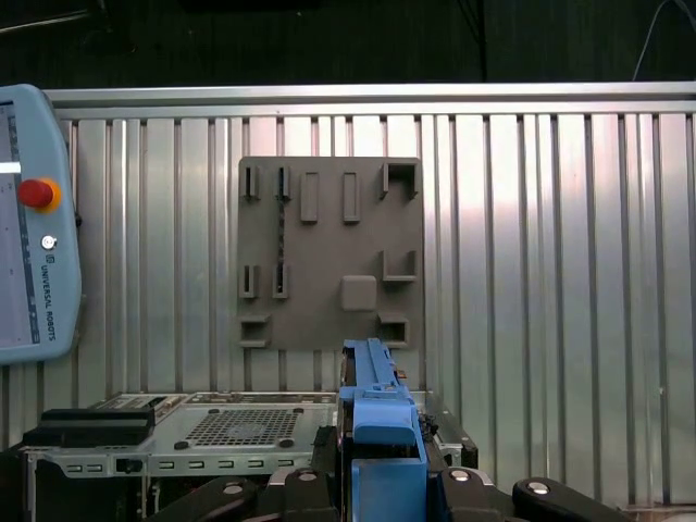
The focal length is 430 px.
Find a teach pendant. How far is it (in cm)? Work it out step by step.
Position in the image: (34, 218)
Edges: (40, 90), (40, 360)
Span in pixels = 360 - 90 = 270 px
Real span ≈ 28.7 cm
Depth = focal length * real span / span in pixels = 430 * 28.7 / 270 = 45.7 cm
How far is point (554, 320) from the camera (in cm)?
49.2
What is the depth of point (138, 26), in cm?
130.9
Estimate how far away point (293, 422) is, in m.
0.383
